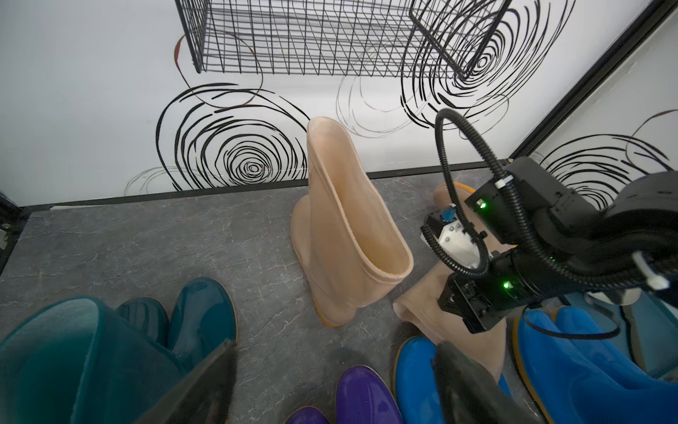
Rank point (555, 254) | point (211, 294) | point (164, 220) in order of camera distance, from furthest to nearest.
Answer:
point (164, 220) > point (211, 294) > point (555, 254)

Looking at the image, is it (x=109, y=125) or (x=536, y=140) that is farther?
(x=536, y=140)

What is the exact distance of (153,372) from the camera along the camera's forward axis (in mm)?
163

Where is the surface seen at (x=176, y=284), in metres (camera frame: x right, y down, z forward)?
(-0.264, 0.107, 0.389)

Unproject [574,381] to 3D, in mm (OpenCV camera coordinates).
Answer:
(349, 228, 347)

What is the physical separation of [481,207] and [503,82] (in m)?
0.43

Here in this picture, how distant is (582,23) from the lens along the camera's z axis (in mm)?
448

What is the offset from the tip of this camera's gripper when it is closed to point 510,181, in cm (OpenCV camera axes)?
(15.6, -7.8, 11.7)

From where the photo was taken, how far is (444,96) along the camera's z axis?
50.6 cm

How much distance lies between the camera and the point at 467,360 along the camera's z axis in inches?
3.16

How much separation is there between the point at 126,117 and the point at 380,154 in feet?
1.63

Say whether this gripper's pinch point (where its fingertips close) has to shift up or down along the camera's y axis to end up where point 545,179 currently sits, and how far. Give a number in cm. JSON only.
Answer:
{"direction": "up", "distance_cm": 8.1}

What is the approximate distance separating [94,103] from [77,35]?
0.09 meters

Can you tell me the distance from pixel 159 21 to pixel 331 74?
24.5 centimetres

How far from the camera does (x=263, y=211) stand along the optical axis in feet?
1.59

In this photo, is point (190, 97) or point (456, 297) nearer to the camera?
point (456, 297)

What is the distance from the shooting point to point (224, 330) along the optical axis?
1.076ft

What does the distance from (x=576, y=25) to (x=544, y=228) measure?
0.50 meters

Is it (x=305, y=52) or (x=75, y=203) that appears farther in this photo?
(x=75, y=203)

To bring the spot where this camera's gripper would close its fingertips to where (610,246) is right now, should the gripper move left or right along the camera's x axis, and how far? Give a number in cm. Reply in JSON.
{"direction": "right", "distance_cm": 19.4}

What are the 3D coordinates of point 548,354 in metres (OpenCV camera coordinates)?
(0.335, 0.206, 0.373)

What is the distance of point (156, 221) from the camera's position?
44.2cm

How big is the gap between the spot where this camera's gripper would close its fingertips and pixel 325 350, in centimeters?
31.1

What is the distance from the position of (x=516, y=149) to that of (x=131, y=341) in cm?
90.6

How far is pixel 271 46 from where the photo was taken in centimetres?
36.1

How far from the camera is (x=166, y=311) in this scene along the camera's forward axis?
0.37 meters

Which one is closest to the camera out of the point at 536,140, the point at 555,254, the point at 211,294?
the point at 555,254
